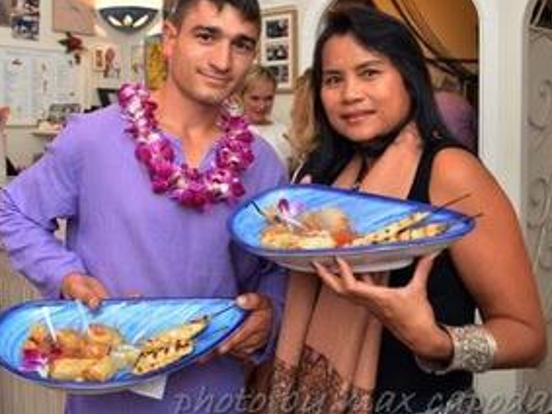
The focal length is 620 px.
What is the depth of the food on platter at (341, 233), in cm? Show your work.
Opposite edges: (264, 227), (447, 227)
Actual size ≈ 26.9 cm
Size in pixels = 447 − 264 = 183 px
Depth = focal length × actual size / size in pixels = 620 × 26.9 / 183 = 91.1 cm
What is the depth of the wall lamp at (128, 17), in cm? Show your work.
Opposite edges: (98, 12), (158, 12)
Actual size ≈ 37.1 cm
Size in pixels = 158 − 98 = 60 px
Depth = focal length × actual size / size in pixels = 620 × 37.1 / 60 = 383.4 cm
